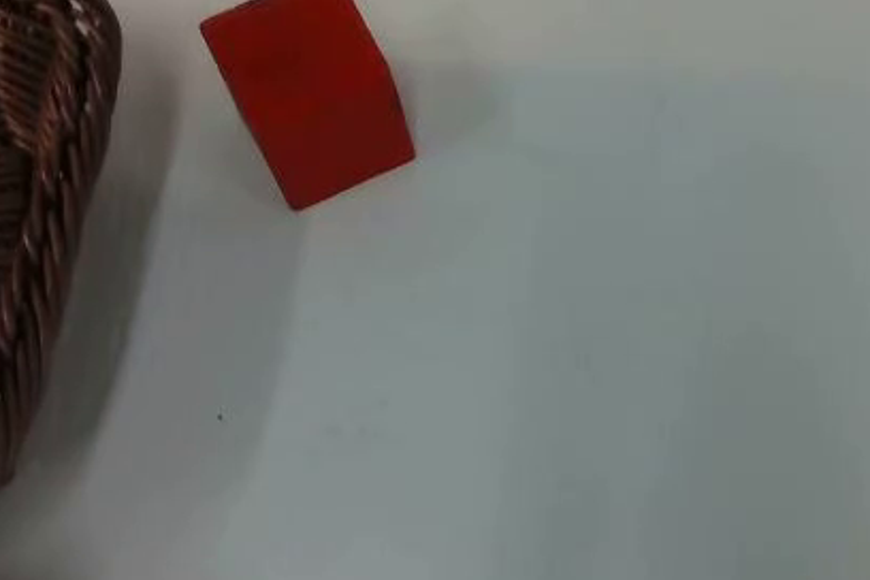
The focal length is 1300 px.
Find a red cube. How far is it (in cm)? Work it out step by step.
Position in the image: (295, 52)
Edges: (246, 120), (380, 55)
Size in the image = sqrt((380 - 246)^2 + (120 - 55)^2) = 149 px
Actual size: about 4.8 cm
Distance = focal length * actual size / size in the image = 1300 * 4.8 / 149 = 41.9 cm
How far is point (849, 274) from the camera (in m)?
0.447
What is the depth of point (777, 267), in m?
0.449
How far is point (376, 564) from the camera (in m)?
0.411
